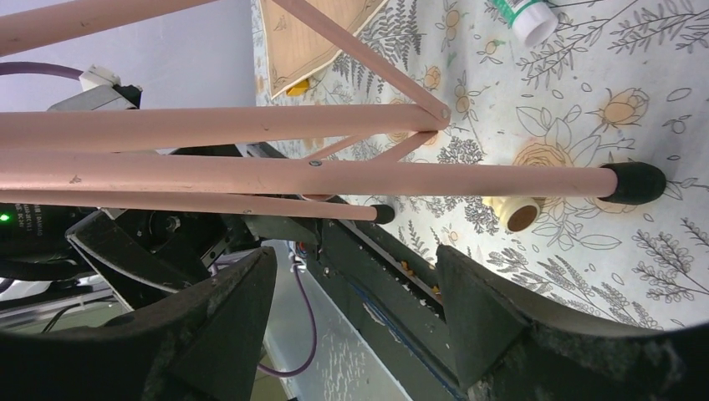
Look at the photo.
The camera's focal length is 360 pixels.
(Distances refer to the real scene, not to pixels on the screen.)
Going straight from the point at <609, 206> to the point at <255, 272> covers 7.1 in.
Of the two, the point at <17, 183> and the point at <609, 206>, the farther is the point at <609, 206>.
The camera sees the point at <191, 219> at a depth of 11.6 in.
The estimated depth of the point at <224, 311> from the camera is 3.5 in.
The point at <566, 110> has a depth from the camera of 7.8 in.
